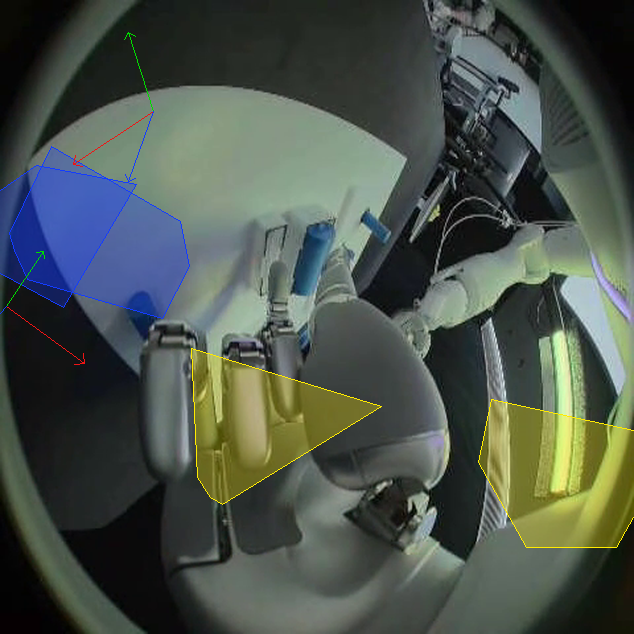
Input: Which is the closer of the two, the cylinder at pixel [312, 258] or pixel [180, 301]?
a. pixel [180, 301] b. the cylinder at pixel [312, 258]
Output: a
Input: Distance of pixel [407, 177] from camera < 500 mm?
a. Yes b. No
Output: a
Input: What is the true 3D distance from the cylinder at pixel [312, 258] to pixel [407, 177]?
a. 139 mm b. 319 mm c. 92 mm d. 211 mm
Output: b
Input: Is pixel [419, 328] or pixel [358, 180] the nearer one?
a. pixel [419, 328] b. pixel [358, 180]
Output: b
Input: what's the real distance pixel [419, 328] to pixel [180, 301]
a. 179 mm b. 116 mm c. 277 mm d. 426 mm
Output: d
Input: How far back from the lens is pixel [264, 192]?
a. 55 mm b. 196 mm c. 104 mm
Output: c
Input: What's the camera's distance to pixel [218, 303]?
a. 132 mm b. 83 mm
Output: a
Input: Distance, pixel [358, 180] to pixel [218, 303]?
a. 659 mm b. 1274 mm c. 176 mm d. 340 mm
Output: c
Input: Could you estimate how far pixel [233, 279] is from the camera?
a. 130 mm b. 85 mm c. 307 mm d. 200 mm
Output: a
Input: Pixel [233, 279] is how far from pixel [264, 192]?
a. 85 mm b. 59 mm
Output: b
